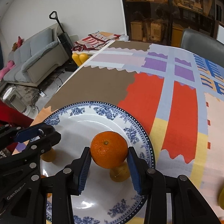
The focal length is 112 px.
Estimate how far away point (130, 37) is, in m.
0.905
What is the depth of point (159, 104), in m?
0.193
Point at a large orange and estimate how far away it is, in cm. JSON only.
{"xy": [109, 152], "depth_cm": 9.9}
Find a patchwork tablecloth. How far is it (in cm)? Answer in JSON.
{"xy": [179, 107], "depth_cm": 18.2}
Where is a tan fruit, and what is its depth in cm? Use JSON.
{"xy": [48, 156], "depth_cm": 14.8}
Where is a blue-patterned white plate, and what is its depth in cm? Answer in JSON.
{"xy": [89, 108], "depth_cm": 19.9}
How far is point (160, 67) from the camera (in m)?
0.257
